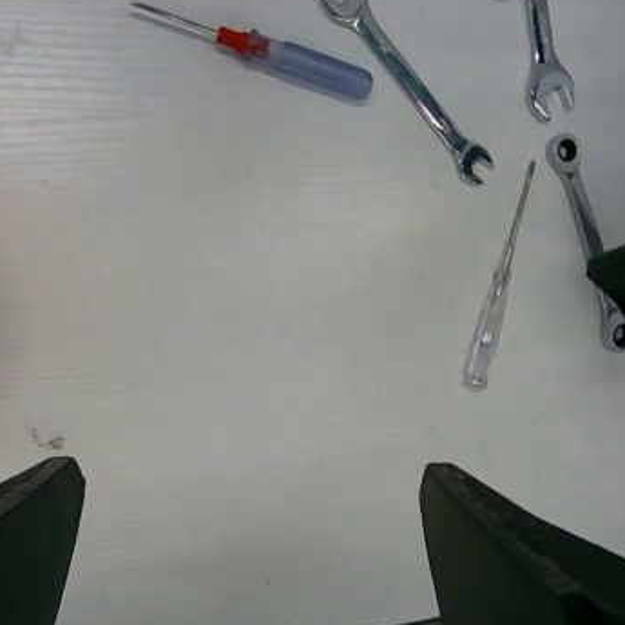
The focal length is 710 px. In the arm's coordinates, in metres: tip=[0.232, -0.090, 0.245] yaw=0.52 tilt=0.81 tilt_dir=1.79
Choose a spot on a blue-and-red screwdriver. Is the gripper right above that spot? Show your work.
Blue-and-red screwdriver: pixel (267, 53)
Spot straight below the gripper: (139, 375)
Error right in the picture ≈ 0.064 m
Error up in the picture ≈ 0.162 m
Picture right, in the arm's axes = (cos(yaw), sin(yaw)) = (cos(0.52), sin(0.52)) = (0.868, 0.497)
Picture up, in the arm's axes = (-sin(yaw), cos(yaw)) = (-0.497, 0.868)
Move = error right × picture right + error up × picture up = 0.064 × (0.868, 0.497) + 0.162 × (-0.497, 0.868) = (-0.025, 0.172) m
Target = tip + move = (0.232, -0.090) + (-0.025, 0.172) = (0.207, 0.082) m
Distance to move = √((-0.025)² + 0.172²) = 0.174 m
Lined up (within 0.02 m)? 0.174 ≥ 0.02, so no
